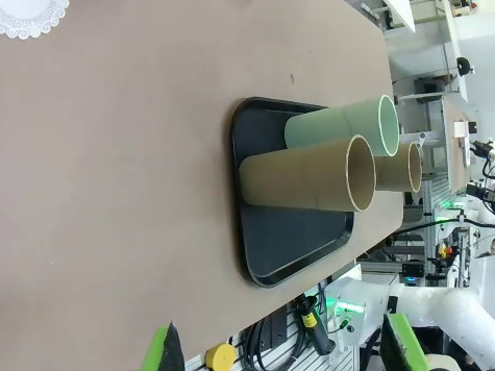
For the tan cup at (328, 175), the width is 70 mm.
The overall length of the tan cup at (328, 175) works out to 166 mm.
